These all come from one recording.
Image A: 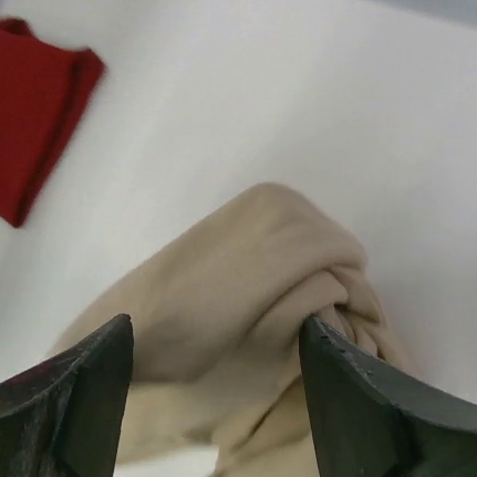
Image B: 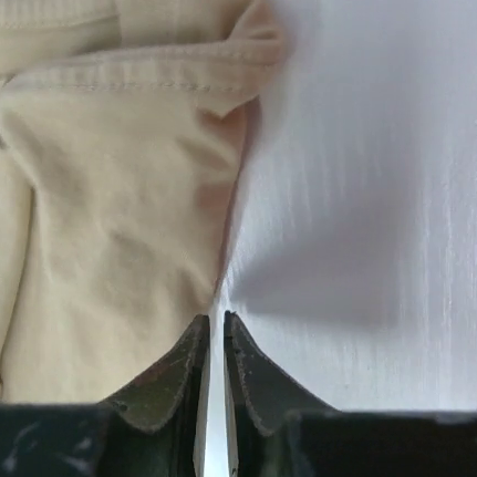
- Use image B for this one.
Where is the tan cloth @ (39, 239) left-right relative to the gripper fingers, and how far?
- Left by 74mm.
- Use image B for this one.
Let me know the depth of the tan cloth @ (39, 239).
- 178mm.
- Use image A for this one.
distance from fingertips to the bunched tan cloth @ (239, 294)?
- 13mm.
